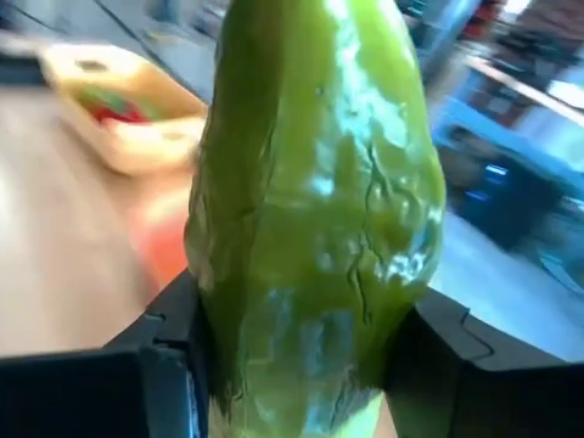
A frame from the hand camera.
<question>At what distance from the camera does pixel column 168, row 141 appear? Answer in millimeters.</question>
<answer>approximately 482 mm</answer>
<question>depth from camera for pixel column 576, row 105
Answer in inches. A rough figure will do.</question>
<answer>approximately 123 in</answer>
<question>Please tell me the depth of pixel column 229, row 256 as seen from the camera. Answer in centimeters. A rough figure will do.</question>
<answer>approximately 7 cm</answer>
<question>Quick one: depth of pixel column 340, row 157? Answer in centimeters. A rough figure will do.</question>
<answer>approximately 7 cm</answer>
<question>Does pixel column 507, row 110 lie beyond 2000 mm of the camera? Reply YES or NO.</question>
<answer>YES</answer>
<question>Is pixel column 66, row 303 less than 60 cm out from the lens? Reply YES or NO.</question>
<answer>YES</answer>
